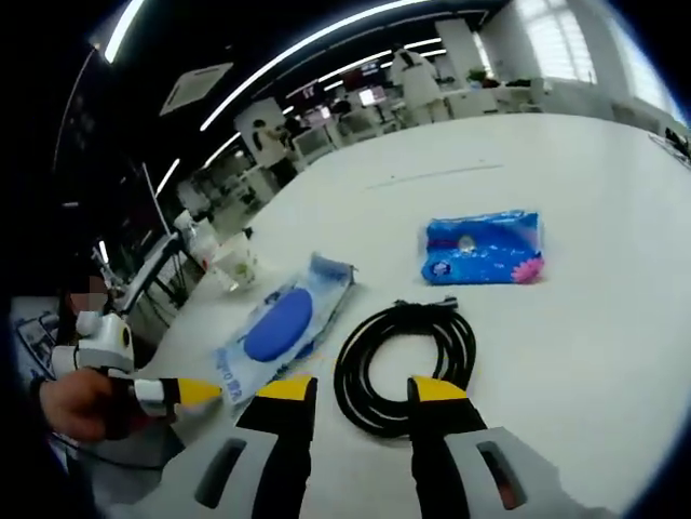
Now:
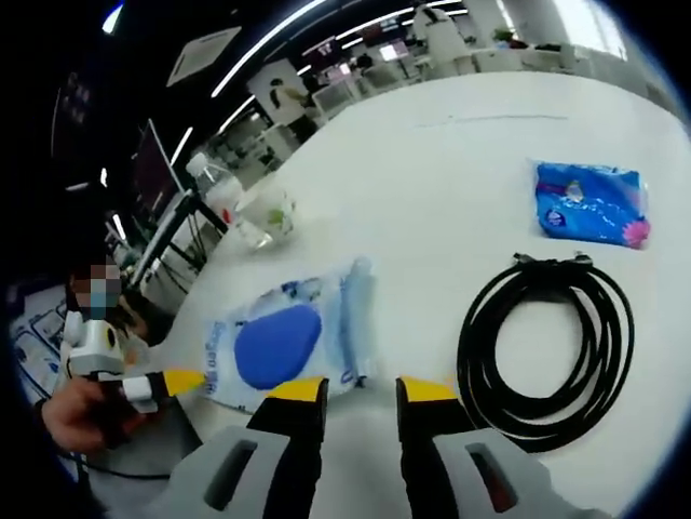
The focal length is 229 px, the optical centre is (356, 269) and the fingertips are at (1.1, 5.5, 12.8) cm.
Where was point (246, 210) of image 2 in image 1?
[220, 262]
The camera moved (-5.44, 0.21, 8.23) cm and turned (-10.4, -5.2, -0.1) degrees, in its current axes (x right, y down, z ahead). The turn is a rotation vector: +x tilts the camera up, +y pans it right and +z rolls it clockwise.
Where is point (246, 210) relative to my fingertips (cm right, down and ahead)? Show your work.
In image 1: (220, 262)
Lens distortion: too large to triangulate
Depth by eye ≈ 24.9 cm
Right of the camera ≈ -13.3 cm
Down from the camera ≈ -7.2 cm
From the fingertips = (right, down, depth) - fingertips = (-13.3, -7.2, 24.9) - (1.1, 5.5, 12.8) = (-14.4, -12.7, 12.1) cm
Is that point where the fingertips would close? no
